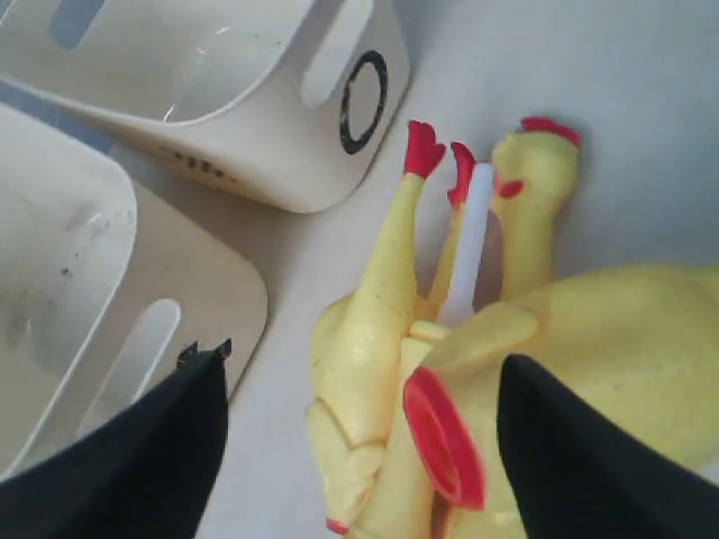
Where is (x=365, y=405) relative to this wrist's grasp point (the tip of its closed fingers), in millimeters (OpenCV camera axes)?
(2, 43, 138)

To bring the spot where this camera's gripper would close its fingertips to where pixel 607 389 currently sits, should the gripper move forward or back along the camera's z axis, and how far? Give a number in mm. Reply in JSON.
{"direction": "forward", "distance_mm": 55}

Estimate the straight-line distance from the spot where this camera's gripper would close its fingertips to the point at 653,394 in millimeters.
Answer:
105

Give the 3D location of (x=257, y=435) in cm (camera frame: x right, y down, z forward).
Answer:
(-6.5, 12.5, 36.3)

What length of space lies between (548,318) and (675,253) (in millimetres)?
144

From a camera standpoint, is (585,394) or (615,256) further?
(615,256)

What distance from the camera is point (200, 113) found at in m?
0.49

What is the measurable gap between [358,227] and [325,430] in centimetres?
16.0

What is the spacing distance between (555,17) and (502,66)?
0.162 ft

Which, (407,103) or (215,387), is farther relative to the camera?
(407,103)

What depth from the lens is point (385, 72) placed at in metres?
0.37

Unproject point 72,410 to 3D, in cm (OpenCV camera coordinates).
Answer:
(-13.2, 7.7, 25.8)

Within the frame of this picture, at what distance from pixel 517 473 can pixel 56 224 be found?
1.557ft

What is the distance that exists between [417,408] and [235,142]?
0.17 metres

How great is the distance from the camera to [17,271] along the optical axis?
1.528ft

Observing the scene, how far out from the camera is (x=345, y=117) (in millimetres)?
344

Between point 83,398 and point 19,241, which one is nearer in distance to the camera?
point 83,398

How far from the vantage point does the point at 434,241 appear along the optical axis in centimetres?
36.3

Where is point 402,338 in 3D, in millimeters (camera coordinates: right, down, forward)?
(21, 44, 258)

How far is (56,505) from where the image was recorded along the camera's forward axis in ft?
0.21

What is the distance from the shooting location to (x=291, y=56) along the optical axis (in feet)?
0.91

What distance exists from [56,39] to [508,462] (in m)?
0.44

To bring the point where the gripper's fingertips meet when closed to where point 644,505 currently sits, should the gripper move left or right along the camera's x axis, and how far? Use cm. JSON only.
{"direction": "right", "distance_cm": 3.2}

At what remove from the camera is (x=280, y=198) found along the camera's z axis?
37.4 centimetres

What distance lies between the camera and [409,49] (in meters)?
0.43

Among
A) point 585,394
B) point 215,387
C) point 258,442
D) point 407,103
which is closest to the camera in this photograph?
point 215,387

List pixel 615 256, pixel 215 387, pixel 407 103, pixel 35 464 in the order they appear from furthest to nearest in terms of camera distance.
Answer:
pixel 407 103 > pixel 615 256 > pixel 35 464 > pixel 215 387
